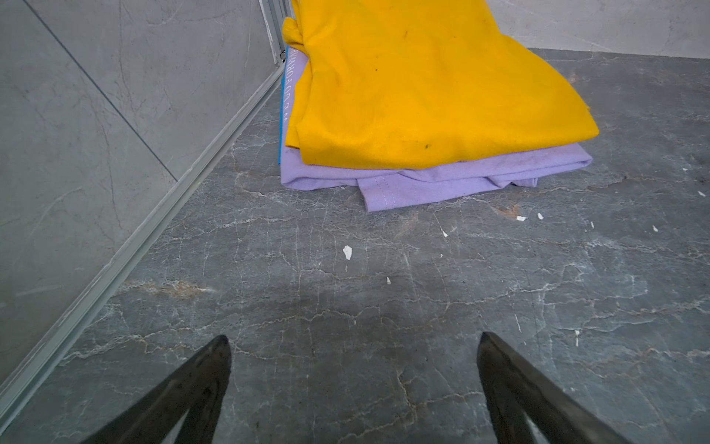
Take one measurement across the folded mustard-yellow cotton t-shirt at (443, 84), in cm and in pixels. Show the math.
Physical size ≈ 20.3 cm
Edge pixels: (296, 84), (569, 84)
Size in the image = 569 - 296 = 273 px
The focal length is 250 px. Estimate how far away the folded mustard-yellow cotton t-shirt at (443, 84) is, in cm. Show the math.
Distance from the camera = focal length × physical size / size in the image = 250 × 20.3 / 273 = 18.6 cm
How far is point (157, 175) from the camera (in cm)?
26.5
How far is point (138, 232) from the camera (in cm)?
19.9
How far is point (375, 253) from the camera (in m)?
0.175
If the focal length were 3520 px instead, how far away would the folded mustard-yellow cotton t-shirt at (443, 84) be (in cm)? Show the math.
Distance from the camera = focal length × physical size / size in the image = 3520 × 20.3 / 273 = 261.7 cm
